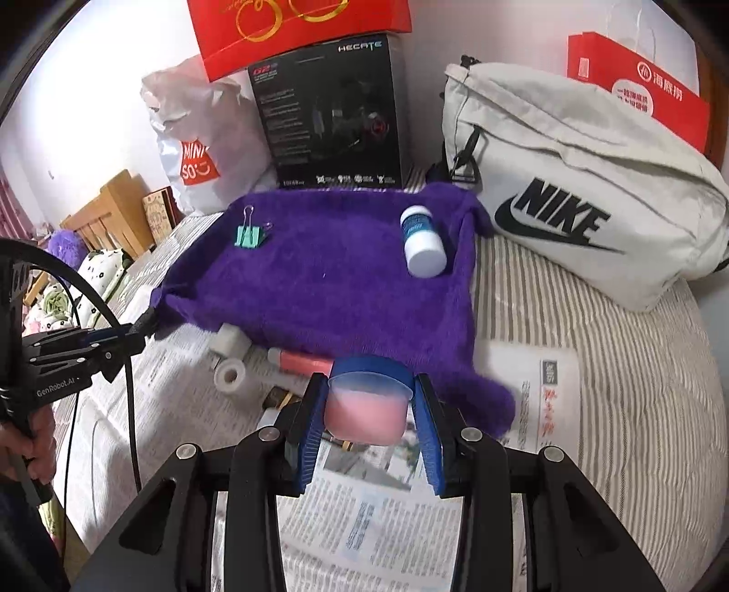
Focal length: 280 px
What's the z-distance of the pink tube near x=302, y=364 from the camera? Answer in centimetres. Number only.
21
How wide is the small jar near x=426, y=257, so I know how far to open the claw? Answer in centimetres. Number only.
3
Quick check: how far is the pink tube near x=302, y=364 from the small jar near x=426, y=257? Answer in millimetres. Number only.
137
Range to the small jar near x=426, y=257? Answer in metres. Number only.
0.24
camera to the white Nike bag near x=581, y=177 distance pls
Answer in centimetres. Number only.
18
